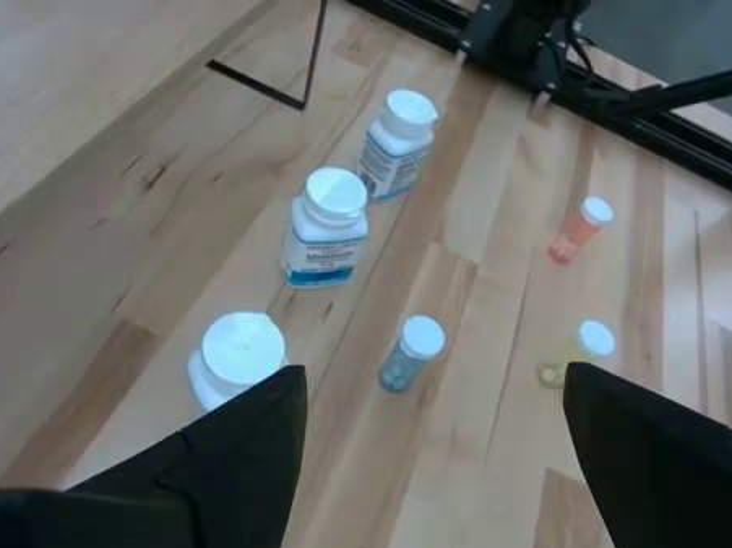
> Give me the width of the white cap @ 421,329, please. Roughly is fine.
26 mm
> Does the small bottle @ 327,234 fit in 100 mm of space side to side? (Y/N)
Y
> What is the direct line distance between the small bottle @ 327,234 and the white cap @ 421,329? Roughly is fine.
85 mm
